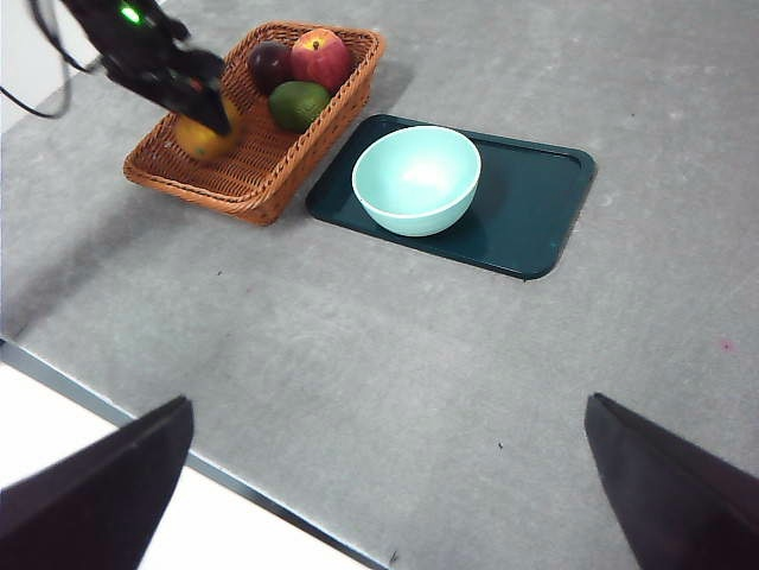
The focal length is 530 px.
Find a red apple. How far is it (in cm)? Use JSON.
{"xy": [320, 58], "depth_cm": 59.9}
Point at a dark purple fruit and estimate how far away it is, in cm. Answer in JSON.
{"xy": [267, 58], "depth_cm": 63.1}
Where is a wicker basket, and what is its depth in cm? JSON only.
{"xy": [241, 178], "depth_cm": 60.7}
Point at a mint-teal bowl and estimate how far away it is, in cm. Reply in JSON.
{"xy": [415, 178], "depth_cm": 54.4}
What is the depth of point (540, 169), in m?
0.542
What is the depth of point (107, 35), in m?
0.460
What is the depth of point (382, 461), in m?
0.404
